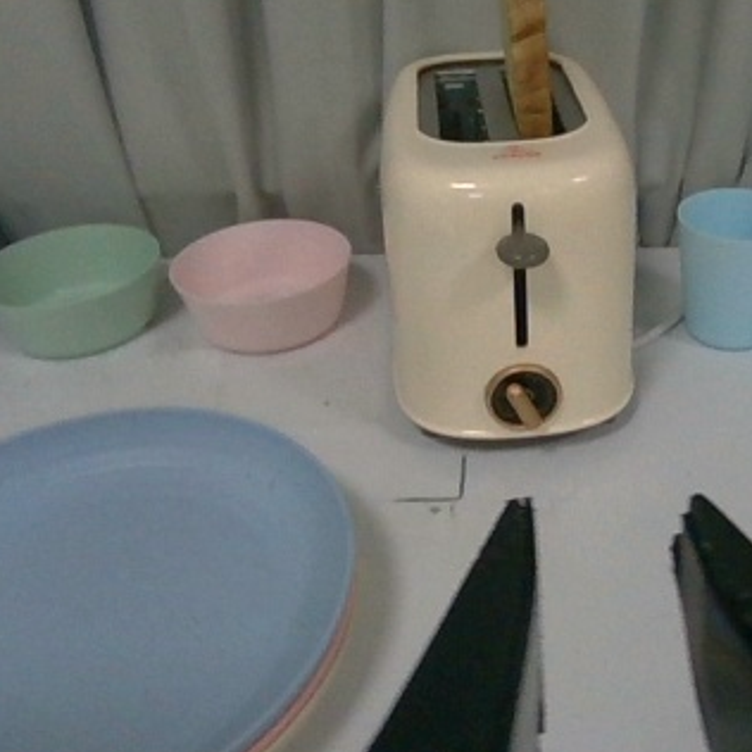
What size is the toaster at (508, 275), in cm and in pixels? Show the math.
True size ≈ 19.8 cm
Edges: (508, 91), (508, 439)
Size in the image = 439 − 91 = 348 px
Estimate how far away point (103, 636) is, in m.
0.409
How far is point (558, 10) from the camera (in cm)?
59.9
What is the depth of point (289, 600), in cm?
41.7
